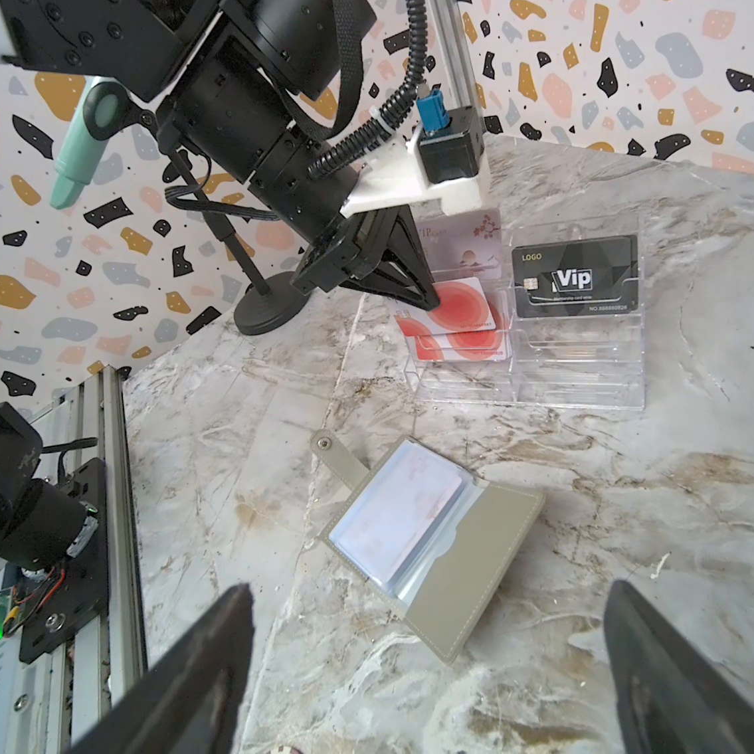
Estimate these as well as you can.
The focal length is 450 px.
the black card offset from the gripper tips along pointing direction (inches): 9.8
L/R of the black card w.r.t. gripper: right
